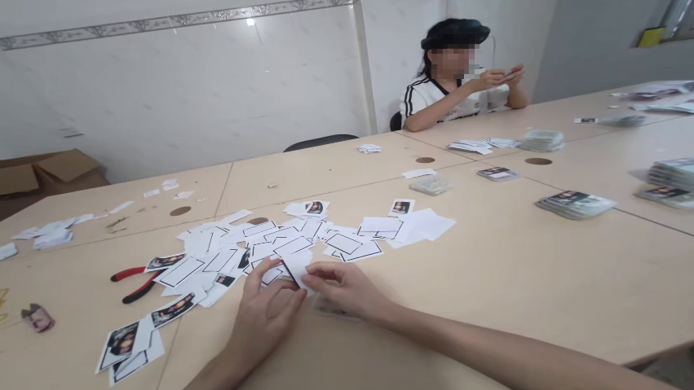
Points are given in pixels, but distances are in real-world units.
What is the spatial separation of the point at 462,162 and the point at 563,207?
0.309 meters

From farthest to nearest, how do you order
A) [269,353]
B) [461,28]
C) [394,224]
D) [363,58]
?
[363,58] > [461,28] > [394,224] > [269,353]

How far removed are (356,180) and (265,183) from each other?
0.275m

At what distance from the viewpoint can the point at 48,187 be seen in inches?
57.92

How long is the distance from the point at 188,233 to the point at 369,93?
1.964 meters

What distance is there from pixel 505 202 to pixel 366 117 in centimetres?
185.2

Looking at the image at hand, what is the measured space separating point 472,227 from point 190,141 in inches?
78.23

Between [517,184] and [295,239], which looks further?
[517,184]

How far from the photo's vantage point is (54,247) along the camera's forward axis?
0.573 meters

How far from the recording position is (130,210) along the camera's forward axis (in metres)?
0.711

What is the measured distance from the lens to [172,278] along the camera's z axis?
1.373ft

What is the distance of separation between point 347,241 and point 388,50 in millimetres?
1963

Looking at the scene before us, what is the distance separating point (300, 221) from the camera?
0.533m

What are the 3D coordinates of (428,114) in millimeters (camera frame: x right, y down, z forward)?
(334, -445, 1074)

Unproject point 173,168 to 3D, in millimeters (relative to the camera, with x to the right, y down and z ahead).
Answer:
(-1358, -271, 1891)

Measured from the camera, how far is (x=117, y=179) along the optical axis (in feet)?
6.286

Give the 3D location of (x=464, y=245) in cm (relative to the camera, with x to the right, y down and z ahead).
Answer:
(18.4, 10.6, 43.2)

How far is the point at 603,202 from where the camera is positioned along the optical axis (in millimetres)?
482

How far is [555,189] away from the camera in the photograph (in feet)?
1.850

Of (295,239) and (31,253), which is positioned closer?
(295,239)

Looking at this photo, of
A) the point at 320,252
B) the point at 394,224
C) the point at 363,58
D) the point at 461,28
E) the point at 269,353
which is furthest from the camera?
the point at 363,58

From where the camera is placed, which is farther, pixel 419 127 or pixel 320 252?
pixel 419 127

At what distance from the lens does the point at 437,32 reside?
3.110ft
